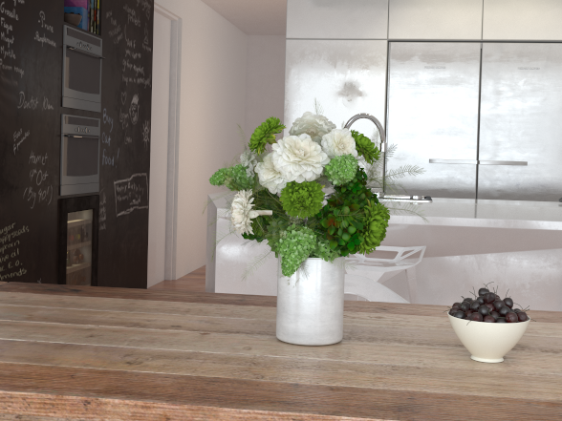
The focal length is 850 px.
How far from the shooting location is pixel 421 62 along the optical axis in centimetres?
516

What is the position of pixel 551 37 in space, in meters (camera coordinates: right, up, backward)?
(1.61, 1.03, -5.02)

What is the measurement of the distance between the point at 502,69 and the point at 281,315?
12.6 ft

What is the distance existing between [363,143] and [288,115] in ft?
12.1

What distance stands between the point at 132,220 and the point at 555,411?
506 cm

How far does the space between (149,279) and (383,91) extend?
8.88ft

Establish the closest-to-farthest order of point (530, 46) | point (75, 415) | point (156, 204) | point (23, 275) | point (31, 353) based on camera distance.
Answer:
1. point (75, 415)
2. point (31, 353)
3. point (23, 275)
4. point (530, 46)
5. point (156, 204)

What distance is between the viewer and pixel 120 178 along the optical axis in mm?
5795

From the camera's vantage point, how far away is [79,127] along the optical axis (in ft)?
16.4

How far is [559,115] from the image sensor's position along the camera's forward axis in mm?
5054

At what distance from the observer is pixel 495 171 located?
513 cm

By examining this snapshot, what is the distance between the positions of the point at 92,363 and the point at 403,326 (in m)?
0.70

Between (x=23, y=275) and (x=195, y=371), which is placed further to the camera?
(x=23, y=275)

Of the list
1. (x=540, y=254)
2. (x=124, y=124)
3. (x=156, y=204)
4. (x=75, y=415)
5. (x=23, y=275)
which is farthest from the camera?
(x=156, y=204)

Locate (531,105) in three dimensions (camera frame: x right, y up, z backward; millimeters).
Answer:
(1508, 632, -5075)

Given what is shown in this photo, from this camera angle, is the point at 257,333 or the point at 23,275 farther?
the point at 23,275

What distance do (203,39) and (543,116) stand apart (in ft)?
12.4

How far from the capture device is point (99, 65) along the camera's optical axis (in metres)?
5.29

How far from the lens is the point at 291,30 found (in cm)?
525

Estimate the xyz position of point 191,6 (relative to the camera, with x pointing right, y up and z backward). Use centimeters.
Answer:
(-79, 181, -744)

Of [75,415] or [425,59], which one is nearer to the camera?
[75,415]

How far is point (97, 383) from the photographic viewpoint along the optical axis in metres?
1.32

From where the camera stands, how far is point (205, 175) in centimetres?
822
